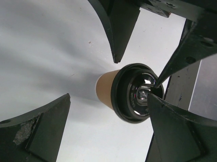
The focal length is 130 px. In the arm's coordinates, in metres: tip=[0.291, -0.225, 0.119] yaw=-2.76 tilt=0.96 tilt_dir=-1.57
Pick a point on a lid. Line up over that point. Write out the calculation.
Lid: pixel (135, 93)
Going straight down, the gripper lands at: (80, 91)
Error right in the image ≈ 0.046 m
Error up in the image ≈ 0.003 m
Image right, in the arm's axes = (cos(yaw), sin(yaw)) = (cos(-2.76), sin(-2.76)) = (-0.928, -0.372)
Image up, in the arm's axes = (-sin(yaw), cos(yaw)) = (0.372, -0.928)
Move = error right × image right + error up × image up = 0.046 × (-0.928, -0.372) + 0.003 × (0.372, -0.928) = (-0.042, -0.020) m
Goal = tip + move = (0.291, -0.225) + (-0.042, -0.020) = (0.249, -0.245) m
Distance to move = √((-0.042)² + (-0.020)²) = 0.047 m
Already lined up (within 0.02 m)? 0.047 ≥ 0.02, so no
